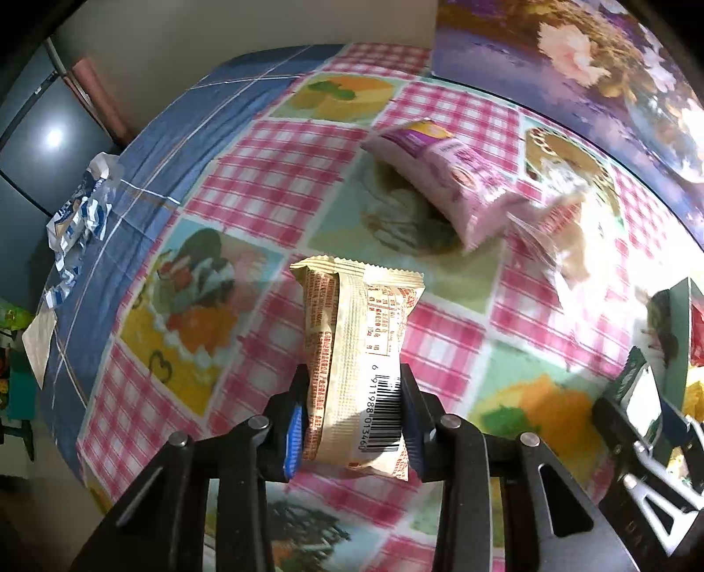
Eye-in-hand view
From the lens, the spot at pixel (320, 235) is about 165 mm away.
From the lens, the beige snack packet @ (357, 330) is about 99 mm away.
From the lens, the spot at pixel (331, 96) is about 222 mm away.
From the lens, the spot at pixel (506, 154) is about 172 mm away.
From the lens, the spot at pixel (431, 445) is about 67 mm away.
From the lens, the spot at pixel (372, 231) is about 161 mm away.
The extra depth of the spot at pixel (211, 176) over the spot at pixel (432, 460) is 140 mm.
